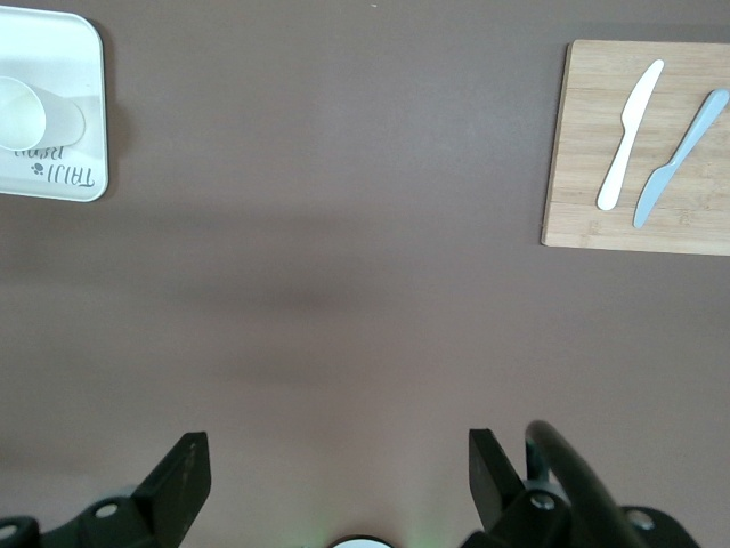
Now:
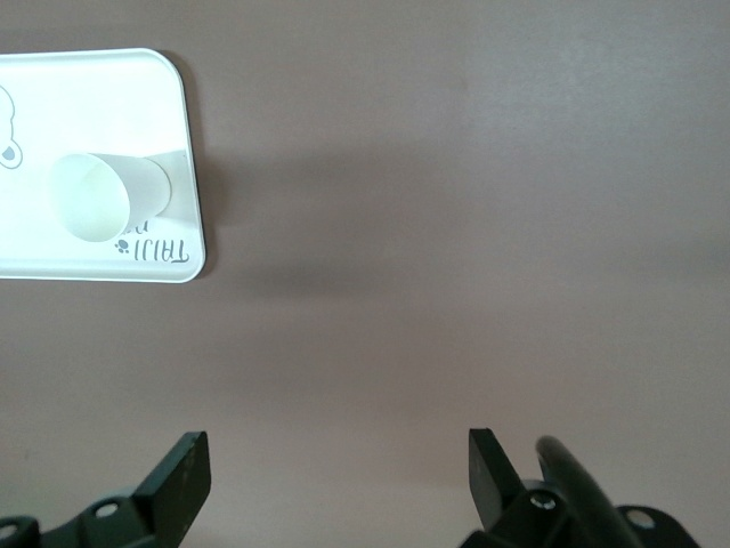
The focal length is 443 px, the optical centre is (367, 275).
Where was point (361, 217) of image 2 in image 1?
[231, 164]
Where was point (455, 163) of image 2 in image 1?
[302, 130]
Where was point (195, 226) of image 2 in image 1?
[102, 159]
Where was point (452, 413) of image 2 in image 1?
[294, 328]
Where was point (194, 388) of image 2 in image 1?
[87, 296]
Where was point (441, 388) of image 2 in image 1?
[287, 306]
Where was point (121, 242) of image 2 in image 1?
[37, 165]
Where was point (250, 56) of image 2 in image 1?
[157, 33]
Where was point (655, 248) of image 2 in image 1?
[438, 206]
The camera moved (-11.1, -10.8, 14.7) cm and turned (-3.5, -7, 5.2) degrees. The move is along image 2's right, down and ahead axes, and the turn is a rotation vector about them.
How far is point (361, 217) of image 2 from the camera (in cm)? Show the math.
Same point in image 1: (231, 164)
Lens distortion: small
With the camera's turn undone = (231, 164) rotated by (3.5, 7, -5.2) degrees = (276, 149)
Shift in x = 276 - 361 = -85 px
Pixels from centre = 276 - 367 = -91 px
Depth = (focal length * move right - pixels from centre * move ahead) / shift = (443 * (-11.1) - (-91) * 14.7) / (-85) = (-4917.3 - (-1337.7)) / (-85) = -3579.6 / (-85) = 42.1 cm
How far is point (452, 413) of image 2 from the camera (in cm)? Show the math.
Same point in image 1: (294, 328)
Lens distortion: small
With the camera's turn undone = (294, 328) rotated by (3.5, 7, -5.2) degrees = (353, 304)
Shift in y = 304 - 413 = -109 px
Pixels from centre = 304 - 275 = 29 px
Depth = (focal length * move down - pixels from centre * move ahead) / shift = (443 * (-10.8) - 29 * 14.7) / (-109) = (-4784.4 - 426.3) / (-109) = -5210.7 / (-109) = 47.8 cm
